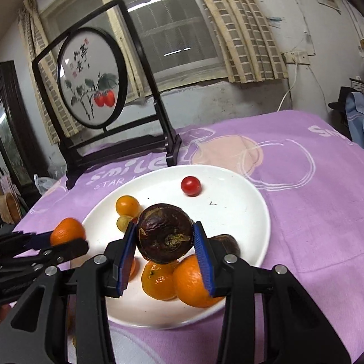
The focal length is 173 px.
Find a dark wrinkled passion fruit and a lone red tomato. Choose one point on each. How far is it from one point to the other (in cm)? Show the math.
Dark wrinkled passion fruit: pixel (164, 234), depth ~ 10.5 cm
Lone red tomato: pixel (190, 185), depth ~ 25.5 cm
Gap across the image ~ 4.6 cm
Depth gap = 25.5 - 10.5 = 15.0 cm
Straight-line distance = sqrt(gap across the image**2 + depth gap**2) = sqrt(4.6**2 + 15.0**2) = 15.7 cm
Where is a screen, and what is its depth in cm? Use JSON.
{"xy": [93, 81], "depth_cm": 34.9}
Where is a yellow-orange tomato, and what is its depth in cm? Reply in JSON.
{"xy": [127, 207], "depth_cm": 24.6}
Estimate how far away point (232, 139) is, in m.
0.359
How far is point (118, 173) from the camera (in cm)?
41.9
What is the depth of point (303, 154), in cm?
23.6
